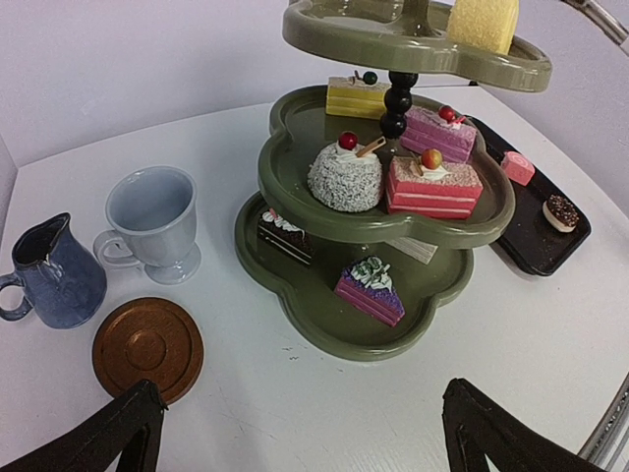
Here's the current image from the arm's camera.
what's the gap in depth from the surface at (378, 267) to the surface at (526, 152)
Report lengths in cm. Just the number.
27.3
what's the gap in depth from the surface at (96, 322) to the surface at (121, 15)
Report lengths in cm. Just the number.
8.7
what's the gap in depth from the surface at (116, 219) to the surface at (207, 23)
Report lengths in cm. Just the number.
18.3
